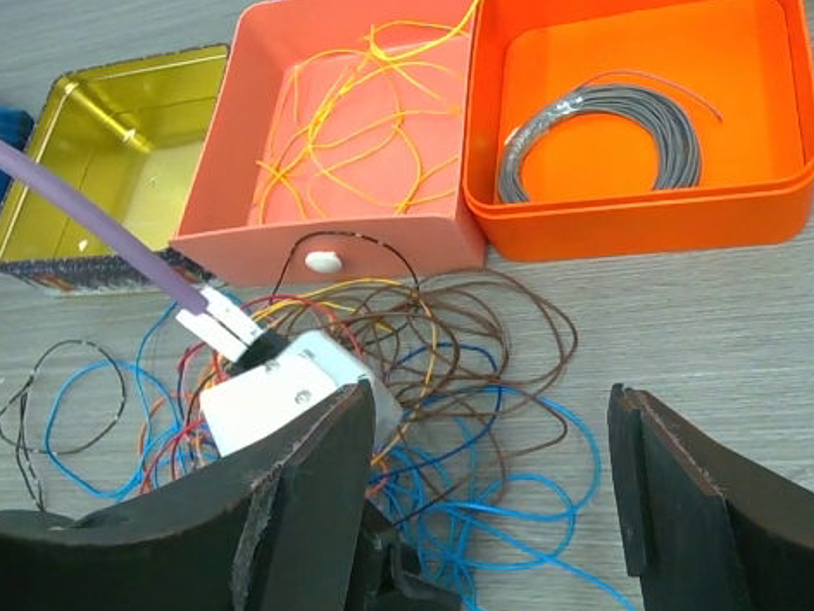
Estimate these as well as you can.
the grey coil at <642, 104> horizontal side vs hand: right
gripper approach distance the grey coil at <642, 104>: 11 in
